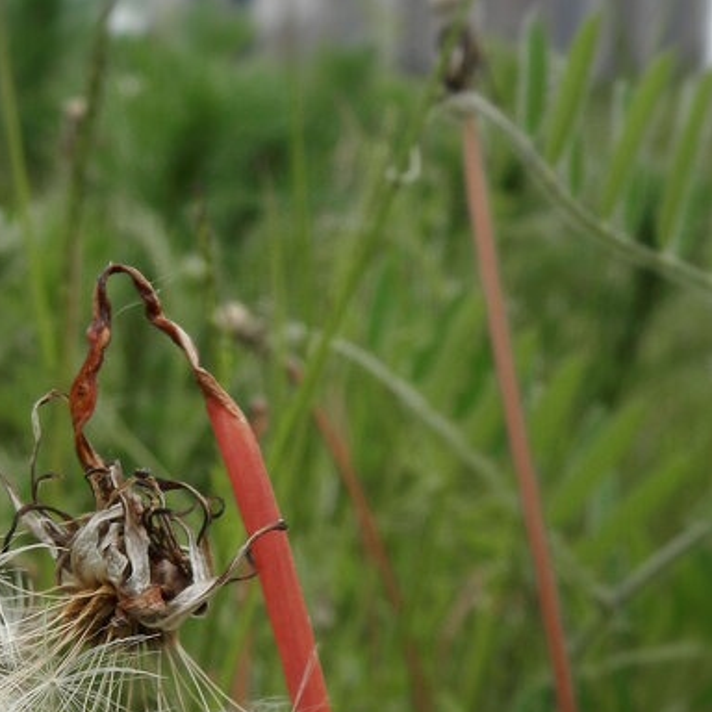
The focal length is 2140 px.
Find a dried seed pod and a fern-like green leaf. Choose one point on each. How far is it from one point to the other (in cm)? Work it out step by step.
Dried seed pod: pixel (466, 36), depth ≈ 24.8 cm
Fern-like green leaf: pixel (635, 130), depth ≈ 26.7 cm
Gap across the image ≈ 2.4 cm
Depth gap = 26.7 - 24.8 = 1.9 cm
Straight-line distance = sqrt(gap across the image^2 + depth gap^2) = sqrt(2.4^2 + 1.9^2) = 3.1 cm
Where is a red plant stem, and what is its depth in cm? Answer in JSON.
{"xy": [566, 711], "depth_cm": 25.7}
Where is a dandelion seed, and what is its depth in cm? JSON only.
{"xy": [60, 683], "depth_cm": 19.2}
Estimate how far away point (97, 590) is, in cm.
19.0
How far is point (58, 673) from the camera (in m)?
0.194
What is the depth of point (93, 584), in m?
0.190
